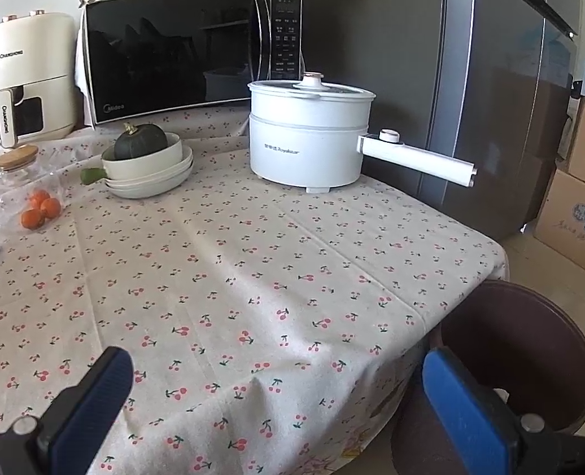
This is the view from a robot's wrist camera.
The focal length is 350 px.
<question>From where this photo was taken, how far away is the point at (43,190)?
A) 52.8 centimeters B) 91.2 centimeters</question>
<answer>A)</answer>
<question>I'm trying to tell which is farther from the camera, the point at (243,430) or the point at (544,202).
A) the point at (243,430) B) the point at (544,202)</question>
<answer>B)</answer>
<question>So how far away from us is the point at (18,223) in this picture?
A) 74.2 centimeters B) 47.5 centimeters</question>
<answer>B)</answer>
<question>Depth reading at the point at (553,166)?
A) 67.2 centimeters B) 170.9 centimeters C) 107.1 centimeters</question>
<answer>C)</answer>
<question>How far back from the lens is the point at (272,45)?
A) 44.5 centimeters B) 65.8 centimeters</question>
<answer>B)</answer>
